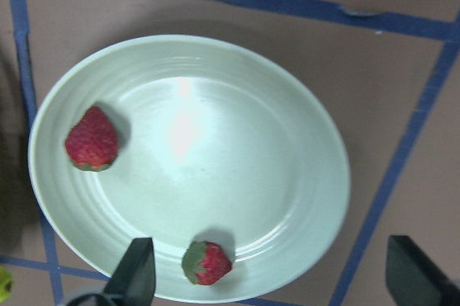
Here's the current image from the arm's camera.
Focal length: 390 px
To be in line with the strawberry near (205, 261), the fingertips should slide 4cm to the left.
In the tool frame, the up-or-down offset from the tool line to the strawberry near (205, 261) is 6cm down.
